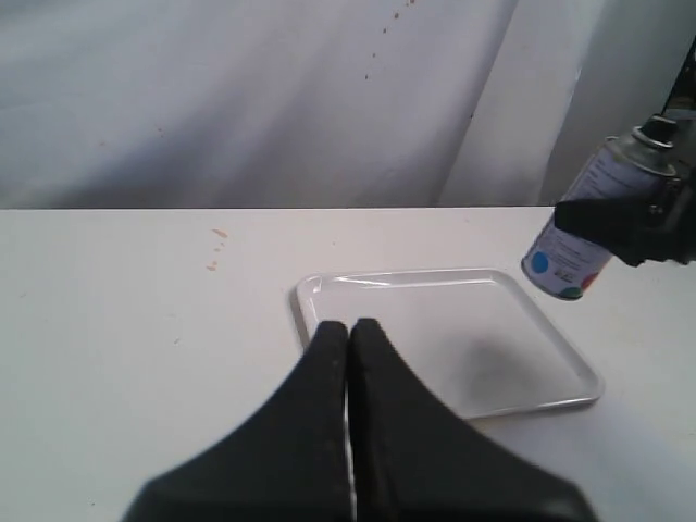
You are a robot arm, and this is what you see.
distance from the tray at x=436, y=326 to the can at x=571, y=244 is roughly 20.4 cm
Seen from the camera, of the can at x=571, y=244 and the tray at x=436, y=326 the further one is the tray.
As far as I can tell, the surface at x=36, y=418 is 40.6 cm from the camera.
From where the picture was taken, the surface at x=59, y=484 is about 36.6 cm away.
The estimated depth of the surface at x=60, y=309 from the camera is 51.0 cm.
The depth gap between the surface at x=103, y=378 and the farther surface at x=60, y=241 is 15.3 cm.
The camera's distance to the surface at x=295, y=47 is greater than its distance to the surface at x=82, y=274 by 22.1 cm.
